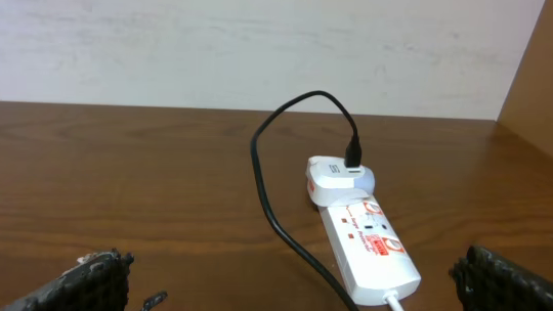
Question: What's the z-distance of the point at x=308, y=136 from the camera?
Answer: About 550 millimeters.

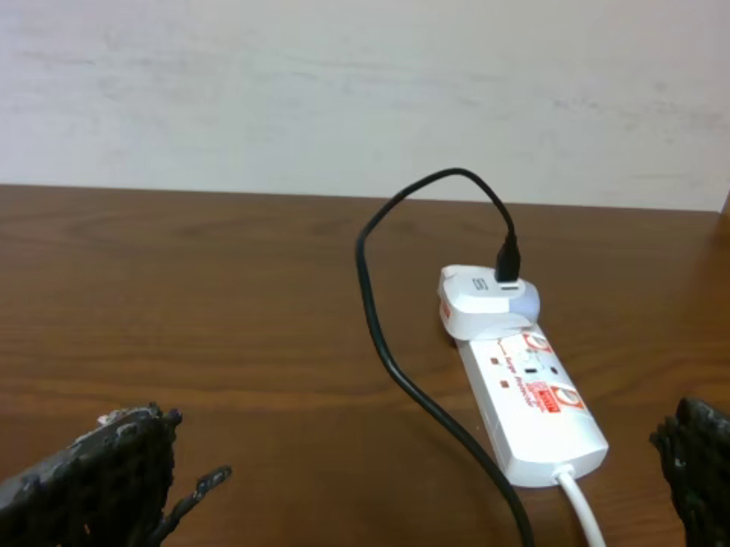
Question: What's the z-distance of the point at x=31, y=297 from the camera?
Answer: About 419 millimeters.

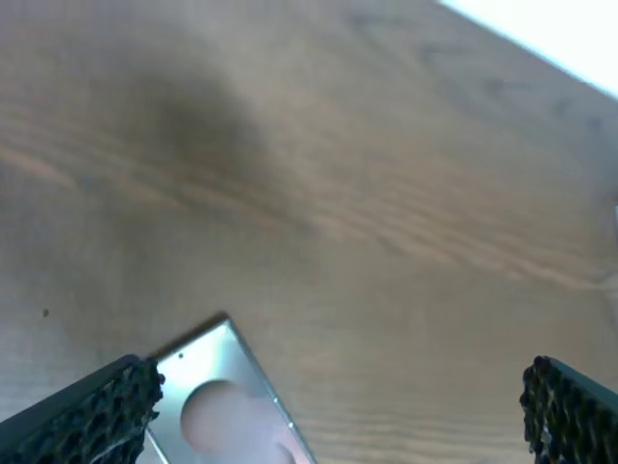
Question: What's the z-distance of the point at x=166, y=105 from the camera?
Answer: About 335 millimeters.

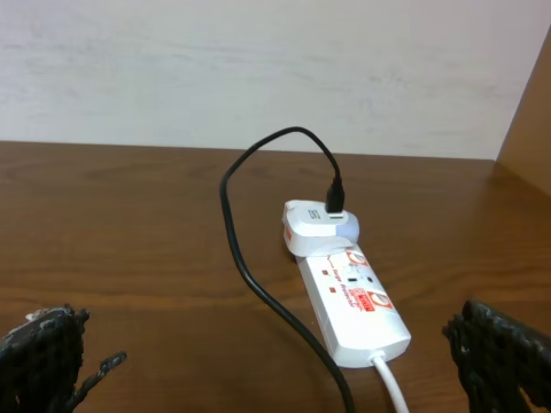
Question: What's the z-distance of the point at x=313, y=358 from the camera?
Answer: About 289 millimeters.

